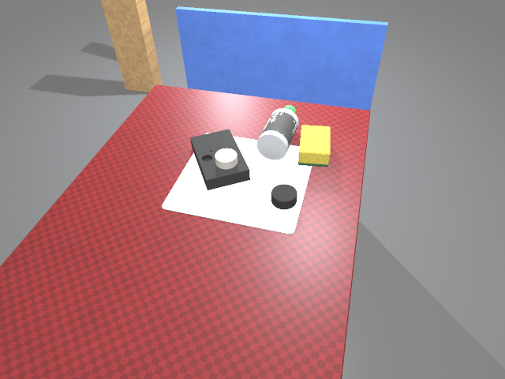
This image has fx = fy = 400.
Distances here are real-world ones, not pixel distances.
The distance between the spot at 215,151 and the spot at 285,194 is 0.195 meters.
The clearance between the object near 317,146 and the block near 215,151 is 0.115 meters.
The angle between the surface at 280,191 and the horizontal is 0 deg.
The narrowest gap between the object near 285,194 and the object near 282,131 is 0.092 meters.
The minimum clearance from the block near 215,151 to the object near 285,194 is 0.067 meters.
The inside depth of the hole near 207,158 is 0.011 meters.
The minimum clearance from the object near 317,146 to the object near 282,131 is 0.009 meters.
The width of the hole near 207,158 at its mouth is 0.023 meters.
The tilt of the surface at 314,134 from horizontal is 0 deg.
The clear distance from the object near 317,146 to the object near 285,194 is 0.089 meters.
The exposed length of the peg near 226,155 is 0.019 meters.
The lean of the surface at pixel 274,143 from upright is 0 deg.
